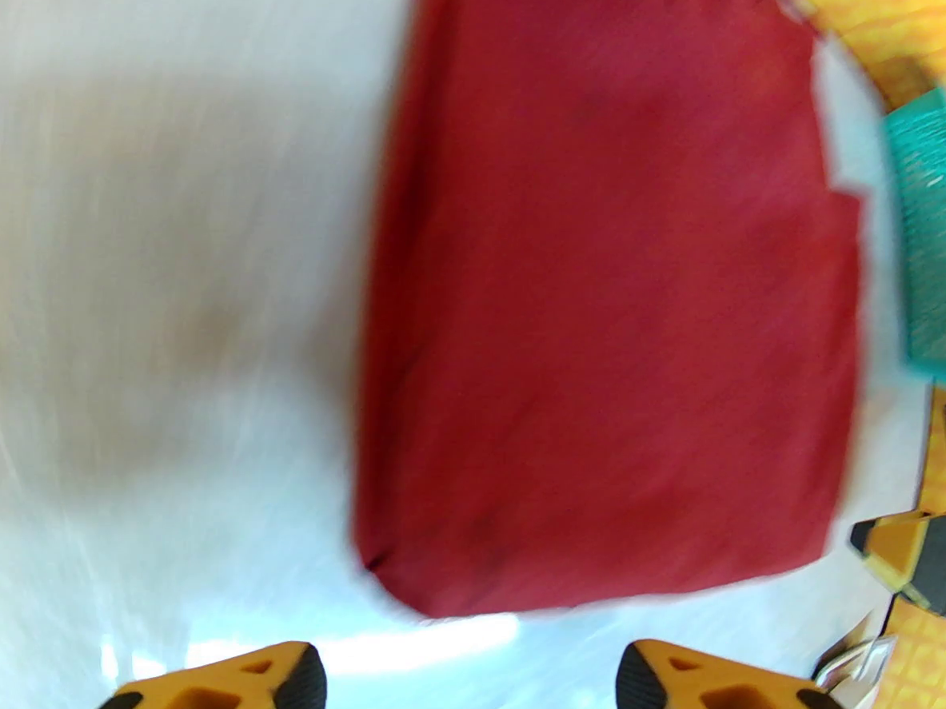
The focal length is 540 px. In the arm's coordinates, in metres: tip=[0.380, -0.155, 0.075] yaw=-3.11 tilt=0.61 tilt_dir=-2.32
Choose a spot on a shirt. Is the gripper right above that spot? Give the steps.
Shirt: at (608, 286)
Spot straight below the gripper: (332, 540)
Gap right in the image ~ 0.092 m
Gap up in the image ~ 0.077 m
Image right, in the arm's axes = (cos(yaw), sin(yaw)) = (cos(-3.11), sin(-3.11)) = (-1.000, -0.032)
Image up, in the arm's axes = (-sin(yaw), cos(yaw)) = (0.032, -1.000)
Move = gap right * image right + gap up * image up = 0.092 * (-1.000, -0.032) + 0.077 * (0.032, -1.000) = (-0.090, -0.080) m
New position = tip + move = (0.380, -0.155) + (-0.090, -0.080) = (0.290, -0.235) m
Length of the move = sqrt((-0.090)**2 + (-0.080)**2) = 0.120 m
Lined up (within 0.02 m)? 0.120 >= 0.02, so no
